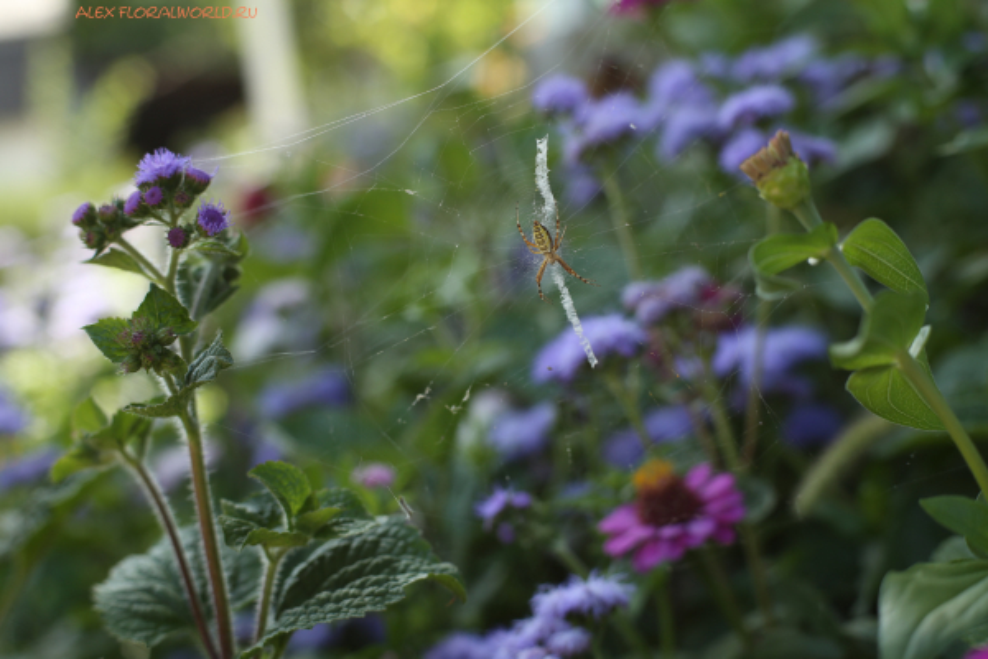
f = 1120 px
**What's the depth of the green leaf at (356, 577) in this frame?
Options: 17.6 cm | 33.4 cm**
33.4 cm

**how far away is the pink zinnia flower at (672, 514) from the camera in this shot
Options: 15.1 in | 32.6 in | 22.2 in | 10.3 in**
15.1 in

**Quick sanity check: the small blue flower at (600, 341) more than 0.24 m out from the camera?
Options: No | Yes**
Yes

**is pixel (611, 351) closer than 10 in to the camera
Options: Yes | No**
No

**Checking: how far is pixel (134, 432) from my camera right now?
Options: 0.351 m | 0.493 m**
0.351 m

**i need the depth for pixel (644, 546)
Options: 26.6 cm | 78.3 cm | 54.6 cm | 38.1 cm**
38.1 cm

